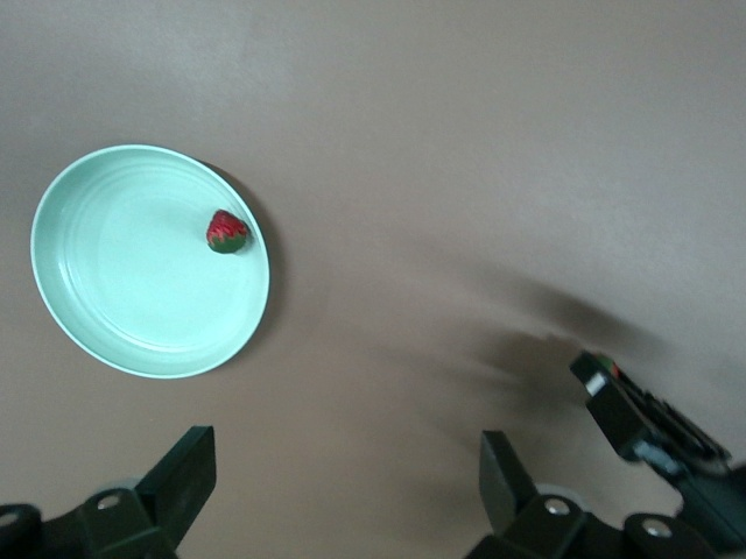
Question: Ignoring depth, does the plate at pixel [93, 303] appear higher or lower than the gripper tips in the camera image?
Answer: higher

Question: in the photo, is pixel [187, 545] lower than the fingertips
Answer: yes

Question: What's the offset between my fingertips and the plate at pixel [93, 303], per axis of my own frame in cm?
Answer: left by 24 cm / up by 2 cm / forward by 24 cm

